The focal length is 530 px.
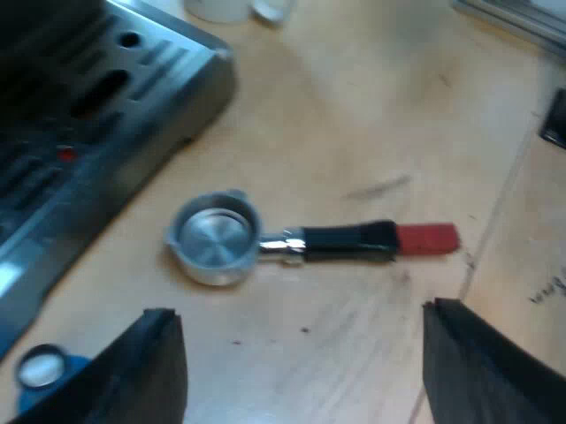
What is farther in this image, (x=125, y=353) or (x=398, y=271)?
(x=398, y=271)

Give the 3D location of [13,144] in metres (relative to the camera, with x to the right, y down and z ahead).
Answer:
(-0.175, -0.052, 0.343)

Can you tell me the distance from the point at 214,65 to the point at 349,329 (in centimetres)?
22.1

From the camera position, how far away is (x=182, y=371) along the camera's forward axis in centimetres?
11.8

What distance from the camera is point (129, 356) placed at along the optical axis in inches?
3.66

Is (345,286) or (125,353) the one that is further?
(345,286)

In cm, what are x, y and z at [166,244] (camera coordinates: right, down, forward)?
(-8.8, 1.3, 38.5)

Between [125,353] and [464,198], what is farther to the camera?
[464,198]

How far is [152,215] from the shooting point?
39.6 cm

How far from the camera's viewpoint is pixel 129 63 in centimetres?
39.4

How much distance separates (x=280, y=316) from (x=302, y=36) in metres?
0.30

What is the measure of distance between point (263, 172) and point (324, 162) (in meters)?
0.05

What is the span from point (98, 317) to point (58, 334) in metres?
0.03

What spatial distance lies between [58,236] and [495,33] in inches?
19.26

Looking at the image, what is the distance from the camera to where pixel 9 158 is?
0.34 metres

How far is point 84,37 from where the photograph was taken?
40.3 cm

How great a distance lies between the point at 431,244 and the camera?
39.5cm

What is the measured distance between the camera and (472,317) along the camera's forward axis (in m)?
0.10

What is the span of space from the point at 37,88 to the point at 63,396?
1.121 feet

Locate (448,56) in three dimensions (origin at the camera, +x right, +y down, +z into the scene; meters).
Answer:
(0.161, -0.171, 0.546)

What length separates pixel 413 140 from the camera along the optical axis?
0.48m

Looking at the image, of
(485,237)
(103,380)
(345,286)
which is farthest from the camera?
(485,237)

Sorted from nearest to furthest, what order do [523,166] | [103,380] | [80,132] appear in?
[103,380]
[80,132]
[523,166]
